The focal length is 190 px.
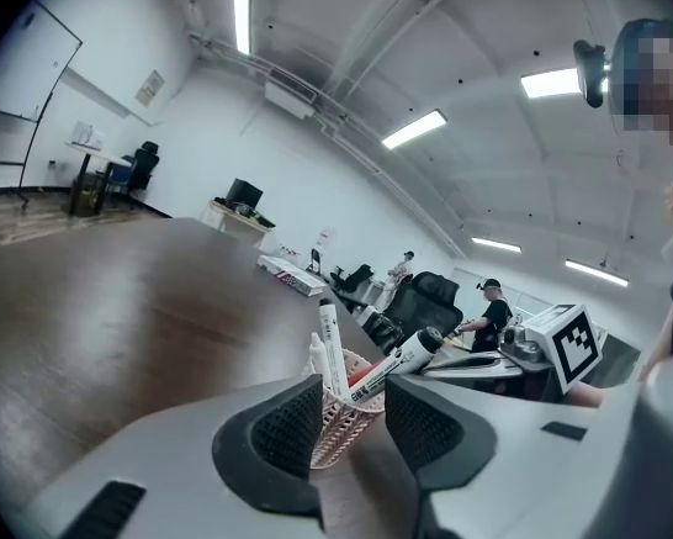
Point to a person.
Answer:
[491,308]

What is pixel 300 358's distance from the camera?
302 mm

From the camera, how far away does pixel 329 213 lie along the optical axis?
394.3 centimetres

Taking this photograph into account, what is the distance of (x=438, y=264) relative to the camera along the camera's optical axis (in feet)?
17.37

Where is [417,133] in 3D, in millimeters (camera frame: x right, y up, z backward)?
(1054, 1893, -2123)

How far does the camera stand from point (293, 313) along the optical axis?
46.8 centimetres

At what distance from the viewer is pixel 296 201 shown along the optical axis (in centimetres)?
368.0

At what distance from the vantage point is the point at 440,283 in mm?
1138

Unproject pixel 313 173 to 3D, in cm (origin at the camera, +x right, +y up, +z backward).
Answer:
(-49.3, 198.8, -366.2)

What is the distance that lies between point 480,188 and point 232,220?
16.635 feet

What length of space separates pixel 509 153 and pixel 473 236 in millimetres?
3247

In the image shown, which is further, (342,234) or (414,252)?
(414,252)

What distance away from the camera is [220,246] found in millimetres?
677

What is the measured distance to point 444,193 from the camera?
4173 mm

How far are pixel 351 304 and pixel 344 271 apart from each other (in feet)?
10.26

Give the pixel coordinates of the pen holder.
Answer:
(340, 422)

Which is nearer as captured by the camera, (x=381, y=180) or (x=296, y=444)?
(x=296, y=444)

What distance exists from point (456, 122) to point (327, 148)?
98.92 inches

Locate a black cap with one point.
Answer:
(430, 339)
